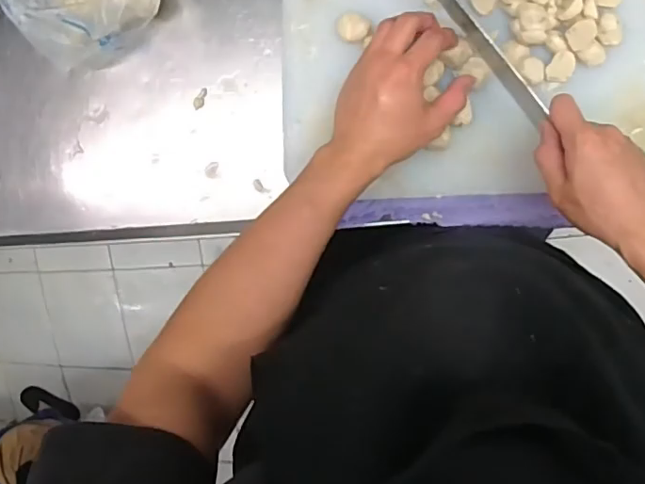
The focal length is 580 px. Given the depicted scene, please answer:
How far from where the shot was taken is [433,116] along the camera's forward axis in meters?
0.491

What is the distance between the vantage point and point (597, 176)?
0.393 meters

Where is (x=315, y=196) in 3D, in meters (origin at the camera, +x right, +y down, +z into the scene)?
(-0.006, -0.036, 0.459)

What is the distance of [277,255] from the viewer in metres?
0.445

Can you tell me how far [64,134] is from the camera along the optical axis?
25.83 inches

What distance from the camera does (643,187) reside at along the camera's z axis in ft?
1.275

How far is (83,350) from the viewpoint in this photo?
177.2cm

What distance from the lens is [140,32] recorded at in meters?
0.626

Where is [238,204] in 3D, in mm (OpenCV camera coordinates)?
(-91, -38, 622)

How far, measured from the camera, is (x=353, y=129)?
1.577 ft

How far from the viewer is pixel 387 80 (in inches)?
18.09

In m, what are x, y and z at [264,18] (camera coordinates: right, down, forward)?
(-0.071, -0.232, 0.587)
